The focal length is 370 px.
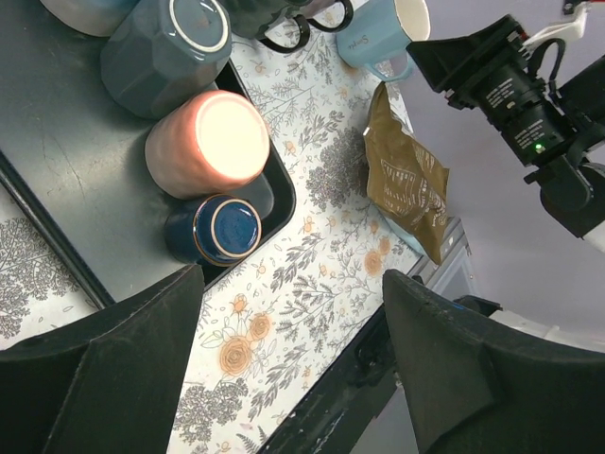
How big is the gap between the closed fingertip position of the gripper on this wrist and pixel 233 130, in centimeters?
19.5

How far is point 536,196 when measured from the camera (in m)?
0.636

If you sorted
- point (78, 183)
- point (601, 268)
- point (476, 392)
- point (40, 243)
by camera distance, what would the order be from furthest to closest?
point (601, 268) → point (78, 183) → point (40, 243) → point (476, 392)

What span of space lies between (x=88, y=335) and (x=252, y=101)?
39.7 cm

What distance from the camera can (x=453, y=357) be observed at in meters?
0.084

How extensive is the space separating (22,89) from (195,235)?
0.176 meters

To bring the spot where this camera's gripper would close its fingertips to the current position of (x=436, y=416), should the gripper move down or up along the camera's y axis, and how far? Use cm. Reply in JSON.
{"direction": "down", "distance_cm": 3.0}

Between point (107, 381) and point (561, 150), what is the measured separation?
16.80 inches

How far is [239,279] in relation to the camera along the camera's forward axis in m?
0.408

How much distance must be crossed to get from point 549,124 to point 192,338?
393 millimetres

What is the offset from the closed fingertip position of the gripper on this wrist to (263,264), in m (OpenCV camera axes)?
(-0.035, 0.021, 0.281)

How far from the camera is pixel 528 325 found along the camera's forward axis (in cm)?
44.3

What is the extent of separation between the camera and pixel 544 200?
1.267 feet

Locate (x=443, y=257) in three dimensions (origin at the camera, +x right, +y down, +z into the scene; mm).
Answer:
(287, 53, 712)

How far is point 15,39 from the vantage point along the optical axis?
0.287m

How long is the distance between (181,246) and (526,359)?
0.307 metres

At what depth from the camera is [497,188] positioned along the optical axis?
670 millimetres

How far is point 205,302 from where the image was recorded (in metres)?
0.380

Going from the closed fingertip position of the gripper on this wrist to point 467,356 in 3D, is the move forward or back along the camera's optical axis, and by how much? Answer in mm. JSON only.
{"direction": "back", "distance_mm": 72}

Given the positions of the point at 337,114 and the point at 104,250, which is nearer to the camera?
the point at 104,250

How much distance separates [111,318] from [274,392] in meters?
0.378

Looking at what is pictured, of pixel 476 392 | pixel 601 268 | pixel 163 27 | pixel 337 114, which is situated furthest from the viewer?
pixel 601 268

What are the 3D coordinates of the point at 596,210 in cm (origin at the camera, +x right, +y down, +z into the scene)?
(29.0, -1.9, 35.3)

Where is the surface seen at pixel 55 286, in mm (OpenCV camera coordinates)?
(-192, 45, 294)

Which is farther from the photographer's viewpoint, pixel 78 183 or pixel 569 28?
pixel 569 28

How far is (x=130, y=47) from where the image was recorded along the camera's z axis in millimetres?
277

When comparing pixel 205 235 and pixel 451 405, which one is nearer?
pixel 451 405
